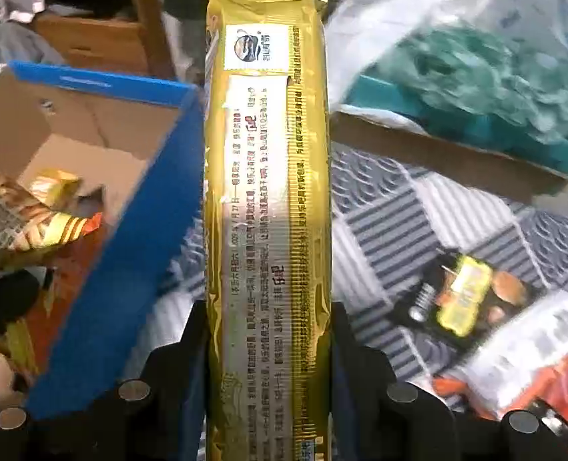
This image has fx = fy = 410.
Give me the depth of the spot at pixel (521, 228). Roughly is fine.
13 in.
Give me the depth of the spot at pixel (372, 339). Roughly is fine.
12 in.
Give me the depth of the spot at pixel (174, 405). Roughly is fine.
3 in.
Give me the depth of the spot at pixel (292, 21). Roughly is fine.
5 in.
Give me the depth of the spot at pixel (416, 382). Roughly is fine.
12 in.
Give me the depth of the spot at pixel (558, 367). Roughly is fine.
9 in.
